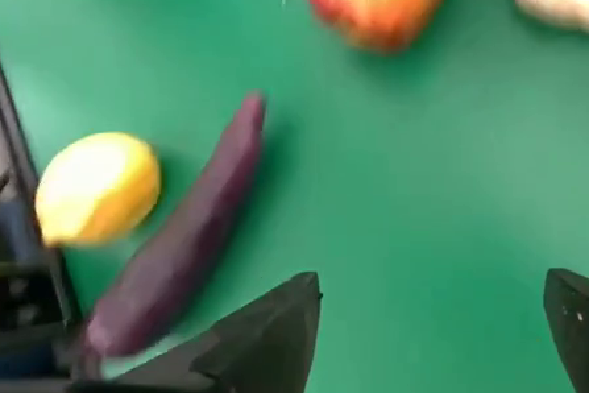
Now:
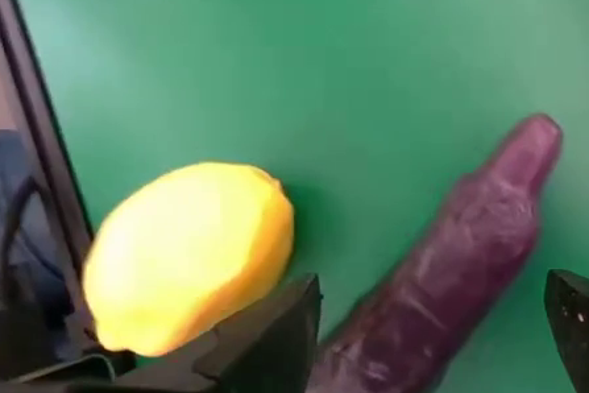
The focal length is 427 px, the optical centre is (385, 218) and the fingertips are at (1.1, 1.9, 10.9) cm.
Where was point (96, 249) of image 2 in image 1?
[41, 184]
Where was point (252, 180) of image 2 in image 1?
[125, 140]
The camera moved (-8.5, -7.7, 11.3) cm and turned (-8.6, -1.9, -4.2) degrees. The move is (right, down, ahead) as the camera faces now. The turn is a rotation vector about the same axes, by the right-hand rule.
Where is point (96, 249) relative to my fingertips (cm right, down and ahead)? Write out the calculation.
Same point in image 1: (41, 184)
Lens distortion: small
Corrected for the turn = (41, 184) rotated by (8.6, 1.9, 4.2) degrees = (60, 95)
Parallax in y = 95 − 249 = -154 px
Pixels from centre = 95 − 218 = -123 px
Depth = (focal length × move down − pixels from centre × move ahead) ÷ parallax = (427 × (-7.7) − (-123) × 11.3) ÷ (-154) = (-3287.9 − (-1389.9)) ÷ (-154) = -1898 ÷ (-154) = 12.3 cm
Right of the camera = (x − centre x) × depth ÷ focal length = (96 − 385) × 12.3 ÷ 427 = -8.3 cm
Down from the camera = (y − centre y) × depth ÷ focal length = (249 − 218) × 12.3 ÷ 427 = 0.9 cm
Offset = (right, down, depth) − fingertips = (-8.3, 0.9, 12.3) − (1.1, 1.9, 10.9) = (-9.4, -1.0, 1.4) cm
Between the fingers? no
